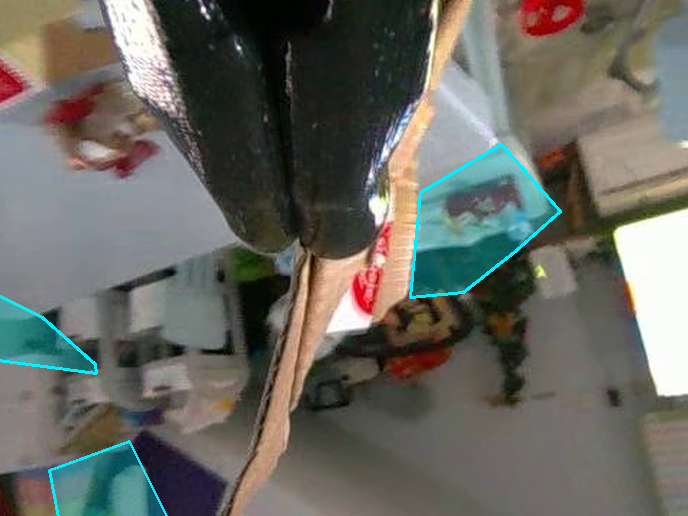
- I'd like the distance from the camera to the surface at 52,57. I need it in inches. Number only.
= 11.5
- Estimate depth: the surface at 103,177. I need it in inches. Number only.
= 17.7
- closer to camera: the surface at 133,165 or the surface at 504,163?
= surface at 133,165
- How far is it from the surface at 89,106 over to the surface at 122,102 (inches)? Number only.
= 0.7
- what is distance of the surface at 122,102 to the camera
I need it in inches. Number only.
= 12.6
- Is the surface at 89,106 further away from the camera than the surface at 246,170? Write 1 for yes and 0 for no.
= 1
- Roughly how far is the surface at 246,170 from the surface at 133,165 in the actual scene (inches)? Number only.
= 11.6
